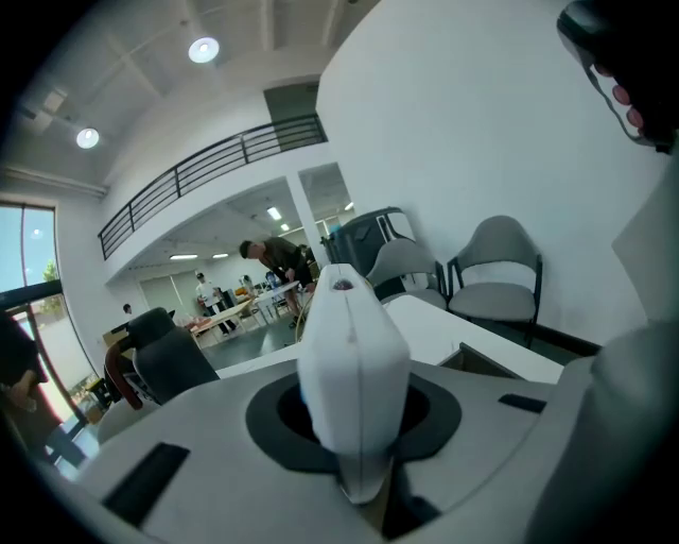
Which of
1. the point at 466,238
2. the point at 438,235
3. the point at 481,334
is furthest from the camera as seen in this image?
the point at 438,235

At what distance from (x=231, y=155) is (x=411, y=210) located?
10.988ft

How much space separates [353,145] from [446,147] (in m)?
1.452

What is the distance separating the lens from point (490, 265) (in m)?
0.903

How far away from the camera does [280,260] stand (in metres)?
1.931

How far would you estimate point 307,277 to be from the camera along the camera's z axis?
2031 millimetres

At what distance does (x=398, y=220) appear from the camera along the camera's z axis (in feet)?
4.444

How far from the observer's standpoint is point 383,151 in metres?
1.436

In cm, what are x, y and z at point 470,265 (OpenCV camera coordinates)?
(81.9, -4.9, 89.0)

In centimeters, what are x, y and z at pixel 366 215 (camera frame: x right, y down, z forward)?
(18.1, -47.7, 128.0)

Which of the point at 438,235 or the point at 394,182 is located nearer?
the point at 438,235

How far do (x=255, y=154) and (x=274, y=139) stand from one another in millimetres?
476

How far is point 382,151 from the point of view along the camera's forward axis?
56.79 inches

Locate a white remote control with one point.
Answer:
[351,366]

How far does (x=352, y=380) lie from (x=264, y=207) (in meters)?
4.674

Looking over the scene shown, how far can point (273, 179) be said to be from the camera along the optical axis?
2.438 meters

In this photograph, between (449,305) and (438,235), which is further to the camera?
(438,235)

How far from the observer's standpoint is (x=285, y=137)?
248.6 centimetres
